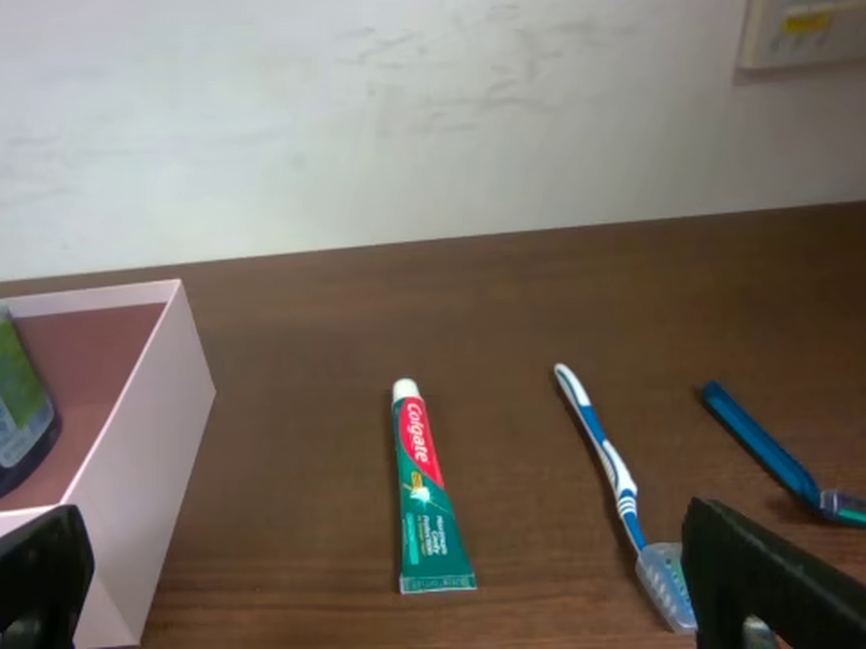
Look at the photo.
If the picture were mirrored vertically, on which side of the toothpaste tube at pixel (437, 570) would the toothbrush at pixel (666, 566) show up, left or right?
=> right
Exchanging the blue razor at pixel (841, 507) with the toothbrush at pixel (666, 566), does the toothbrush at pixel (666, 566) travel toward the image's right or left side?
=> right
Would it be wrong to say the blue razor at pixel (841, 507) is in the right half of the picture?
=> no
